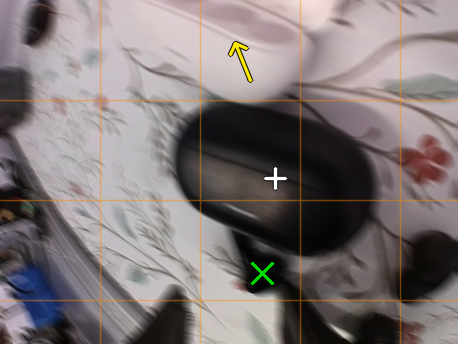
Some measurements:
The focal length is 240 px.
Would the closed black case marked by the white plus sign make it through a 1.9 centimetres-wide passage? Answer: no
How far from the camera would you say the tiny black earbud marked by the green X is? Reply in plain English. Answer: The range from the camera to the tiny black earbud marked by the green X is 9.0 centimetres.
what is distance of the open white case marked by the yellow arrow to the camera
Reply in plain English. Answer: The depth at the open white case marked by the yellow arrow is 5.4 centimetres.
